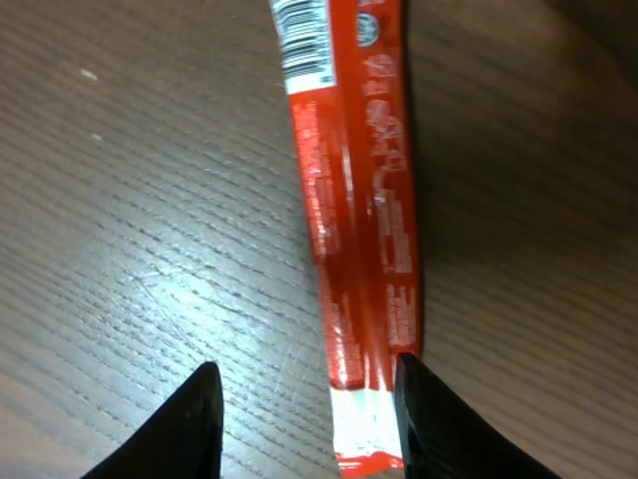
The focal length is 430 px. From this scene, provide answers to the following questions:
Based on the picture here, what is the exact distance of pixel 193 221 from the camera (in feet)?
0.423

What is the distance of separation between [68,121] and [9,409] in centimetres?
10.5

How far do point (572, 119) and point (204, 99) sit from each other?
0.327ft

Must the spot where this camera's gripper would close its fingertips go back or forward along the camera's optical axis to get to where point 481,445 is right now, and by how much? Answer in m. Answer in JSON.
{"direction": "back", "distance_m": 0.034}

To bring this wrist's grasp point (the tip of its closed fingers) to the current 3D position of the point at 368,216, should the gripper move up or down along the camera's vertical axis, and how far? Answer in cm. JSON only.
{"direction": "up", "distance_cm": 4.0}

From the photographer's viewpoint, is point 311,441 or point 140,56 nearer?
point 140,56

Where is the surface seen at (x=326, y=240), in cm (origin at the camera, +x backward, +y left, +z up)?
(-11.5, -0.2, 0.0)

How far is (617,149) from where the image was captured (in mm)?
116

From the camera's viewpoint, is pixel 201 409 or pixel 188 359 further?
pixel 188 359

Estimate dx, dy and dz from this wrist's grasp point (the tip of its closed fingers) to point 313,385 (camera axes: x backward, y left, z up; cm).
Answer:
(-4.2, -0.3, -1.2)

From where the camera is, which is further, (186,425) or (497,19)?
(497,19)

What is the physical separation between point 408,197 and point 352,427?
0.069 meters

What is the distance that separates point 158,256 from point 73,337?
1.70 inches

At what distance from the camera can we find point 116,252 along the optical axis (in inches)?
5.23

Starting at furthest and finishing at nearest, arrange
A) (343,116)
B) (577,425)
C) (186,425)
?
(577,425) → (343,116) → (186,425)

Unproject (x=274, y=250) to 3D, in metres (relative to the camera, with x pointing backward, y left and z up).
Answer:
(-0.129, 0.013, -0.003)

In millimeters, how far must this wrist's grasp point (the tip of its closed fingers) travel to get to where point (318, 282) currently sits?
34

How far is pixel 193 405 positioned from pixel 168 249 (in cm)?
6.8

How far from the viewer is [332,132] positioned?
4.29 inches

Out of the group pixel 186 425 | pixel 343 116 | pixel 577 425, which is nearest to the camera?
pixel 186 425

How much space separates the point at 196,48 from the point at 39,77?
0.049 metres

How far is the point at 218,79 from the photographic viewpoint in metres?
0.120

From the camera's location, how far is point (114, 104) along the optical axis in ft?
0.404

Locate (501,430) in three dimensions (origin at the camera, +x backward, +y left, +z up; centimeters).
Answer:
(-13.5, -5.6, -5.9)

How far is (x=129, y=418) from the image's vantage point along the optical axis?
5.71 inches

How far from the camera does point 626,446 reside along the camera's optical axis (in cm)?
13.3

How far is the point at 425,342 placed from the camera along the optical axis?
131mm
